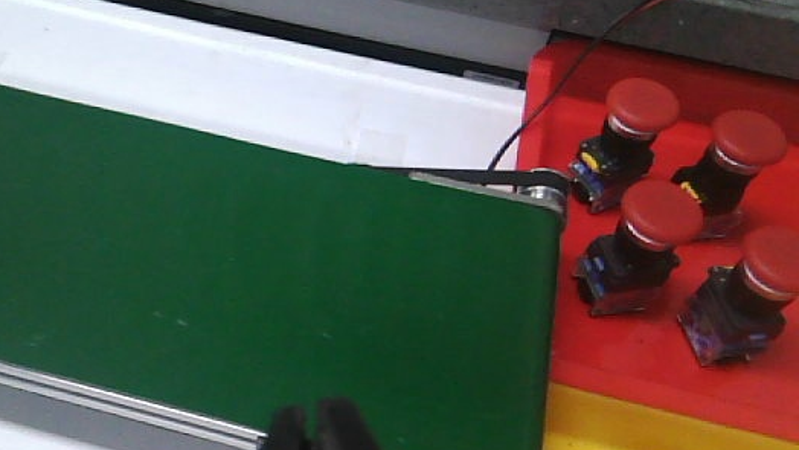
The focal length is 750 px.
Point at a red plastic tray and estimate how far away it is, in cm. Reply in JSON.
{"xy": [635, 357], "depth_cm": 40.0}
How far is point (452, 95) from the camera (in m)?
0.512
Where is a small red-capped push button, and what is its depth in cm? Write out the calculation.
Pixel: (662, 214)
Edge pixels: (631, 187), (686, 242)
Size in pixels = √((686 − 631)² + (242 − 187)²) = 78 px
True size ≈ 3.6 cm
Depth = focal length × true size ÷ size in pixels = 750 × 3.6 ÷ 78 = 34.6 cm
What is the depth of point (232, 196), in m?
0.366
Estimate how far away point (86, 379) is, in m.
0.308
